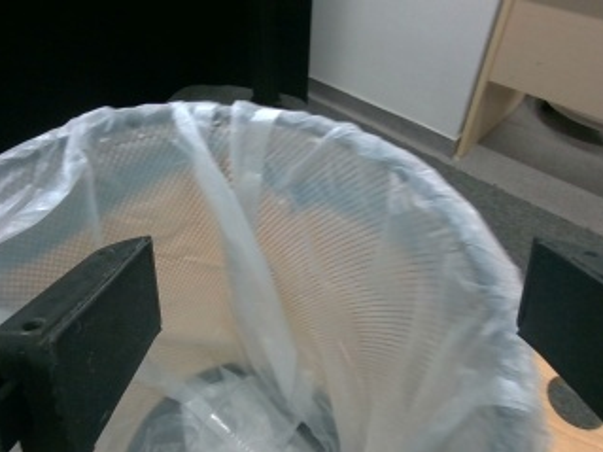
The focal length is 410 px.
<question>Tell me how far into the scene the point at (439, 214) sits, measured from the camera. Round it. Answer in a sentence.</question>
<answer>The point at (439, 214) is at a depth of 16 cm.</answer>
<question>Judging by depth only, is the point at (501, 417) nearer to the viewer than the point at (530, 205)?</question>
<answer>yes</answer>
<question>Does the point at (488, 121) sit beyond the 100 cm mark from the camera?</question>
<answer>yes</answer>
